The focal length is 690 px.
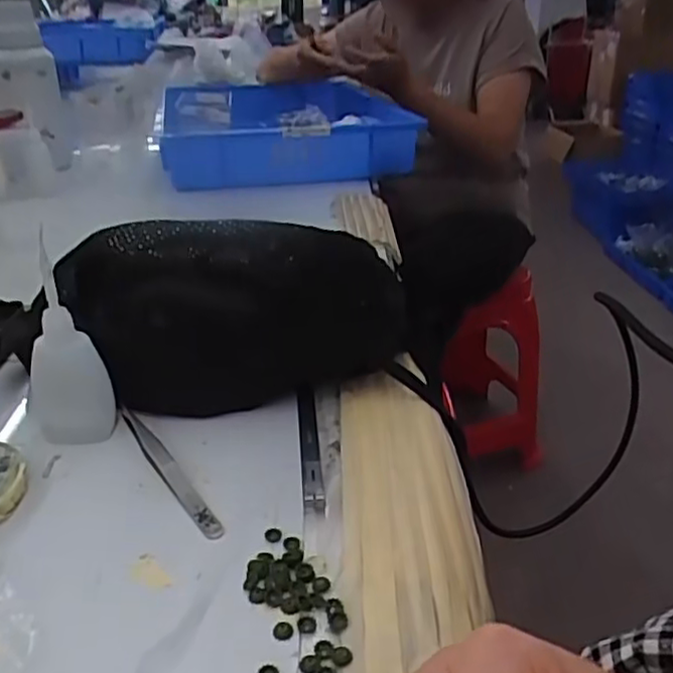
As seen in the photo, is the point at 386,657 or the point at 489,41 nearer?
the point at 386,657

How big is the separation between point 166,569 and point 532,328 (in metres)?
1.330

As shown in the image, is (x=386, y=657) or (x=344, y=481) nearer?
(x=386, y=657)

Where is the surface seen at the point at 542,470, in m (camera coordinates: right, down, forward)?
(0.479, 0.313, 1.605)

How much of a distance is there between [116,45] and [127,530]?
6.675ft

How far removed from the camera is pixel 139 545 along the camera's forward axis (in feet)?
1.082

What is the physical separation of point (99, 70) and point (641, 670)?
2358 mm

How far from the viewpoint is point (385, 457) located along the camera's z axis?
389mm

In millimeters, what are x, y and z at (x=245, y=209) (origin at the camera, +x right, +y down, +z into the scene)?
(-143, -200, 1085)

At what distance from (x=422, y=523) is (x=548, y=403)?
1407 mm

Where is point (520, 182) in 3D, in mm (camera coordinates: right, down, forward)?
(359, -300, 1346)

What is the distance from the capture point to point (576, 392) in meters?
1.692

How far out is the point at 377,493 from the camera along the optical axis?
360 mm

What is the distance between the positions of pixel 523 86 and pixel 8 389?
107.4 cm

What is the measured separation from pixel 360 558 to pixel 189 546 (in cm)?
8.3

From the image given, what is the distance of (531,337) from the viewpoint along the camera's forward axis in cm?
156.8

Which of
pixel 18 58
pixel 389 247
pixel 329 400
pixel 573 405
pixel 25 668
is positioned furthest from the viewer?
pixel 573 405

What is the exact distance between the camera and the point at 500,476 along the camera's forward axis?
157.9 cm

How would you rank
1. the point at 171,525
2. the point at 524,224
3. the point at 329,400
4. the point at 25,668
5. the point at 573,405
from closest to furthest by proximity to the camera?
the point at 25,668 → the point at 171,525 → the point at 329,400 → the point at 524,224 → the point at 573,405

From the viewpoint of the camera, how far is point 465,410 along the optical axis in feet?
6.038

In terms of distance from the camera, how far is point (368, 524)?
33.9 centimetres

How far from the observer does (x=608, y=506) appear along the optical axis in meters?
1.684

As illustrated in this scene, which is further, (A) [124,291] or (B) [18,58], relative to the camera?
(B) [18,58]
